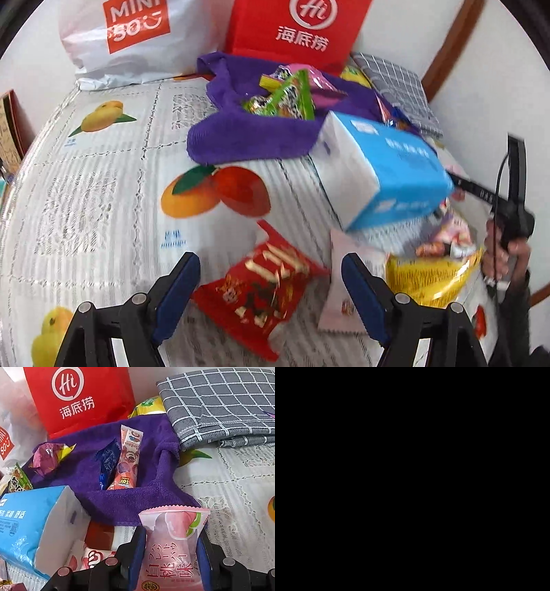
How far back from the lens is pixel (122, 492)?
15 cm
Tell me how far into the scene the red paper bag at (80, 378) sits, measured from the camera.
28 cm
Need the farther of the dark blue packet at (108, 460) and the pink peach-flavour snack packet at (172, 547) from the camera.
the dark blue packet
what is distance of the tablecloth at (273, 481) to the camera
15 cm
